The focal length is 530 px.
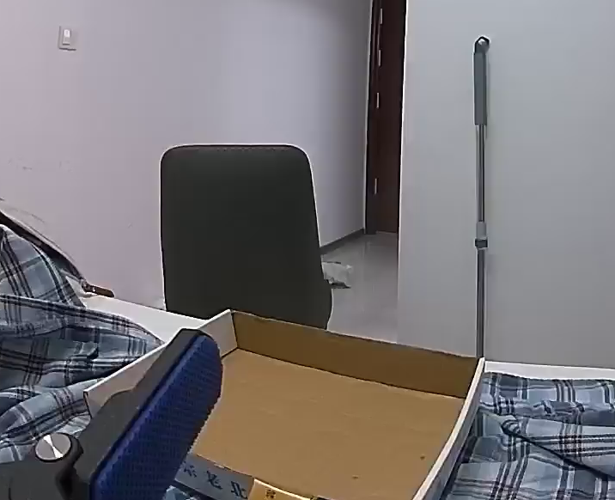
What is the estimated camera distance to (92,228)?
210.1 centimetres

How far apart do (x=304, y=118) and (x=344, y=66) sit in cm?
72.5

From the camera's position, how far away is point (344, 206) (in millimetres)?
4209

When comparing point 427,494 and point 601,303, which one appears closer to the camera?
point 427,494

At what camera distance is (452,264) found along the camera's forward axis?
147.4 cm

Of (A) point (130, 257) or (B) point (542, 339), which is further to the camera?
(A) point (130, 257)

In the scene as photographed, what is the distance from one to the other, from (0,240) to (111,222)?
186.6 centimetres

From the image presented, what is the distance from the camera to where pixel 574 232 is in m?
1.282

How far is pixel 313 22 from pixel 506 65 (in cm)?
243.1

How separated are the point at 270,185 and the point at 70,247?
4.036 ft

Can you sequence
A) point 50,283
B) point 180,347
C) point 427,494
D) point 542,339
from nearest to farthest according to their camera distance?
point 180,347 < point 427,494 < point 50,283 < point 542,339

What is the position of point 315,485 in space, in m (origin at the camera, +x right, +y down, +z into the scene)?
(-0.002, 0.152, 0.318)

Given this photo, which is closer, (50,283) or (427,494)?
(427,494)

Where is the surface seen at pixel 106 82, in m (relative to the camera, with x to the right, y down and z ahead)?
(-0.874, -0.655, 2.036)

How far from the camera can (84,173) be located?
2026 mm

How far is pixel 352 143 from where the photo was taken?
419.6 centimetres

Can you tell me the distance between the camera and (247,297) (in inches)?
50.19

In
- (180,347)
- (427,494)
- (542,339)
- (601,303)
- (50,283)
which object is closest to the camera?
(180,347)

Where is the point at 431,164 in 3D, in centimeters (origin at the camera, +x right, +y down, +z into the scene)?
(34.8, -24.1, 144.7)

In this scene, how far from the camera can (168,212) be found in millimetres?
1210

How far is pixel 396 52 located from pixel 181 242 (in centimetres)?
345.2

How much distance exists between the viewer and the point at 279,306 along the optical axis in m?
1.301

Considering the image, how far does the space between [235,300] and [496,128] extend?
0.820 metres
